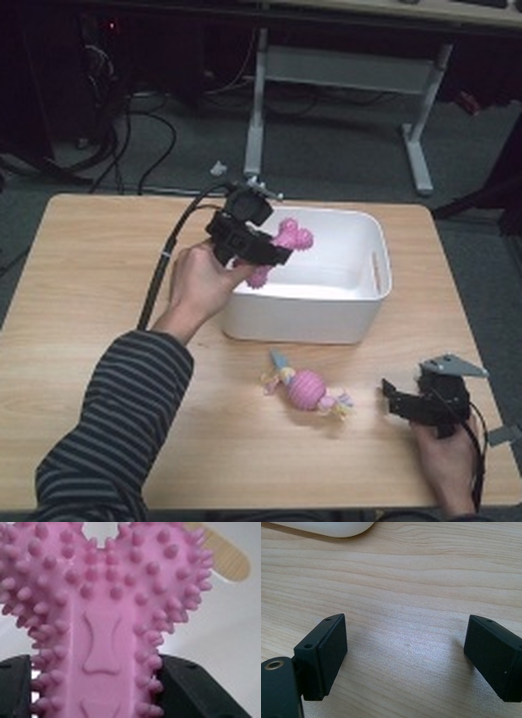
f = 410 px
[request] Would you say the pink spiked bone located at (97, 629) sits under 8.6 inches away from the camera?
[reply] Yes
[request] Which would the camera see as farther away: the spot at pixel (53, 582) or the spot at pixel (241, 595)? Answer in a sentence.
[reply] Out of the spot at pixel (53, 582) and the spot at pixel (241, 595), the one further from the camera is the spot at pixel (241, 595).
[request] The pink spiked bone located at (97, 629) is how far from the spot at pixel (239, 666)? Answer in a sentence.
[reply] The real-world distance between the spot at pixel (239, 666) and the pink spiked bone located at (97, 629) is approximately 8.0 inches.
